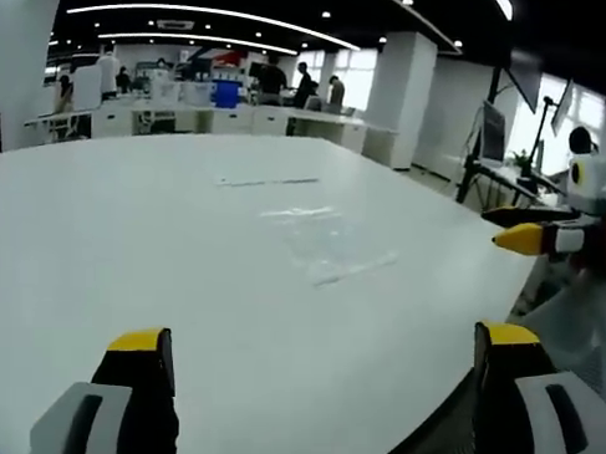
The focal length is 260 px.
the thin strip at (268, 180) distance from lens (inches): 26
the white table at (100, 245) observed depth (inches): 13
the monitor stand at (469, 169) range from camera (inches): 36
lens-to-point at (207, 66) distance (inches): 199
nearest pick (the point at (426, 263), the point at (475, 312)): point at (475, 312)
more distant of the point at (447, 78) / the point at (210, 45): point at (210, 45)
